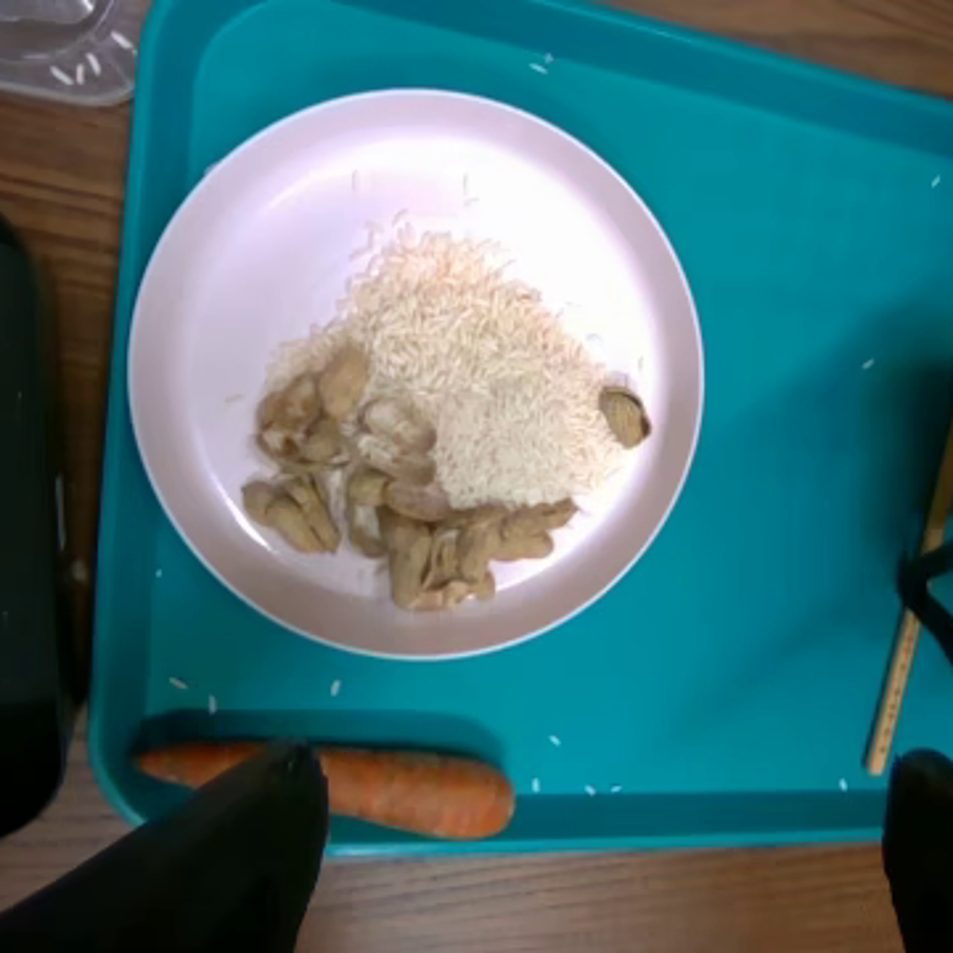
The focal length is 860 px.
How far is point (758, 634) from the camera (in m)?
0.35
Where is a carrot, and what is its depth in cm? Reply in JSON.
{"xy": [438, 795], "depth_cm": 30.2}
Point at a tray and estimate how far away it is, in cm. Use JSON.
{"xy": [832, 186], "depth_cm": 33.3}
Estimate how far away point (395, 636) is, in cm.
29.4
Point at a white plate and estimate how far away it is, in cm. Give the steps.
Location: (432, 160)
Edges: (131, 374), (702, 374)
Apparent size = 702 - 131 = 571 px
Actual size ≈ 18.6 cm
Distance = focal length × actual size / apparent size = 860 × 18.6 / 571 = 28.0 cm
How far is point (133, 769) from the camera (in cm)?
28.3
